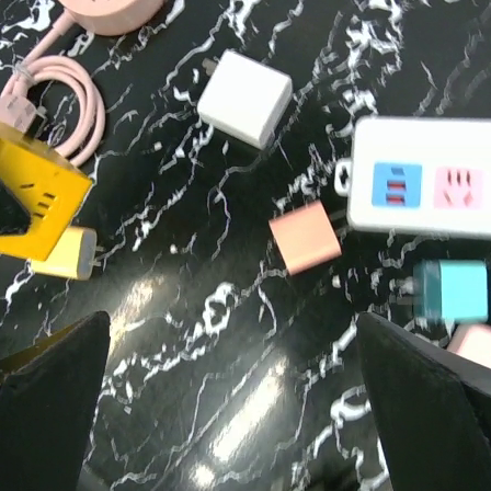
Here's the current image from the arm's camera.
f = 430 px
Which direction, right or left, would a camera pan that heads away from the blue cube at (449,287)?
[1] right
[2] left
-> 2
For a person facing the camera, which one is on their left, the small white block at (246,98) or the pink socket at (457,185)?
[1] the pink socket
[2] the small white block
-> 1
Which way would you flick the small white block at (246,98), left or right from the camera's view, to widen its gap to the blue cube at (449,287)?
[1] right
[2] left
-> 2
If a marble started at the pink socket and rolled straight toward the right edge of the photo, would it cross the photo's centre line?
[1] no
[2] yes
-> 1
